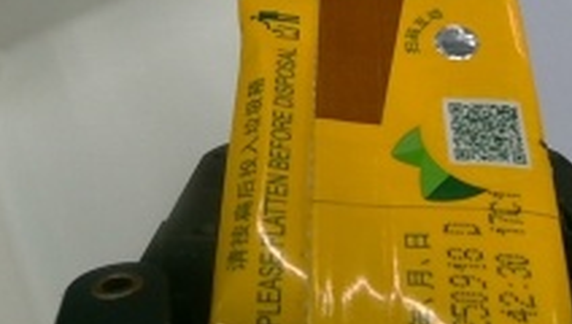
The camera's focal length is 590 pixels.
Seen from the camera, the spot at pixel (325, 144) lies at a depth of 82 mm.
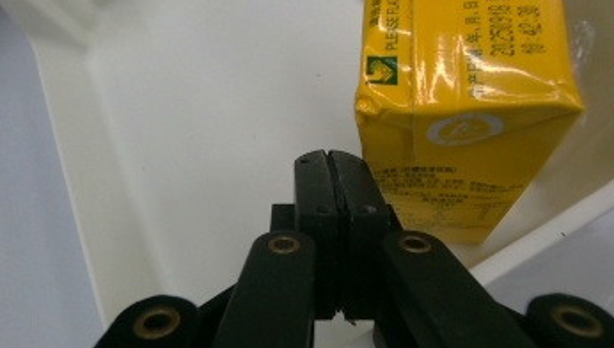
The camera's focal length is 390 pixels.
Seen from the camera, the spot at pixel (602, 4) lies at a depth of 108 mm.
